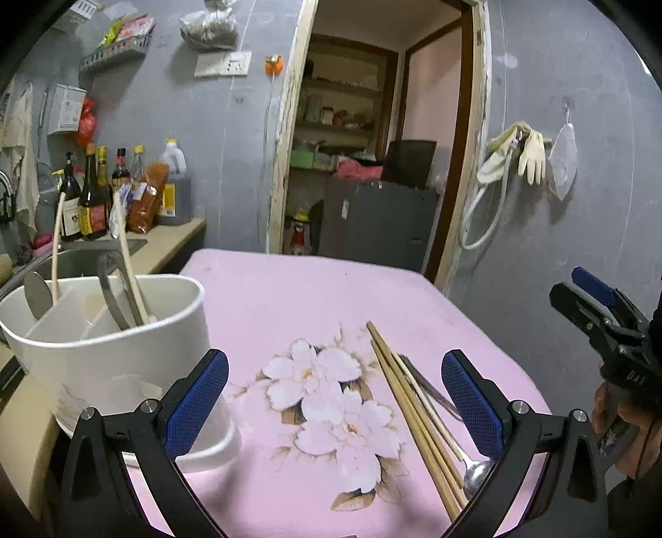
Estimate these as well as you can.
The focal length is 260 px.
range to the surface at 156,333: 8.7cm
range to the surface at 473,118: 75.2cm
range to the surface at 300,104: 165.4cm
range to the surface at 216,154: 64.1cm
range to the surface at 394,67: 152.2cm
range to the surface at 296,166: 177.1cm
